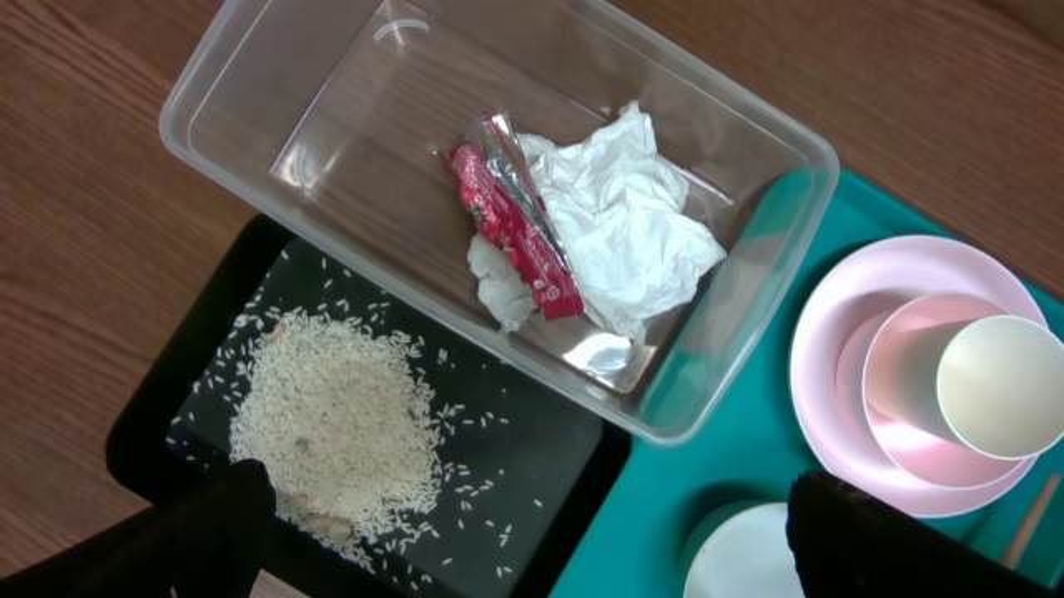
The black tray @ 559,450 from the white cup @ 976,367, distance, in centimetres? Return JSON.
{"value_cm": 24.2}

From this vantage point, how far off is the black tray, in centimetres? Return JSON.
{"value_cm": 36.4}

Tell me the actual length of the red wrapper. [centimetres] Return JSON.
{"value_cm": 12.1}

The red wrapper — how wide is it in reality, in centimetres? Return JSON.
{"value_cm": 3.9}

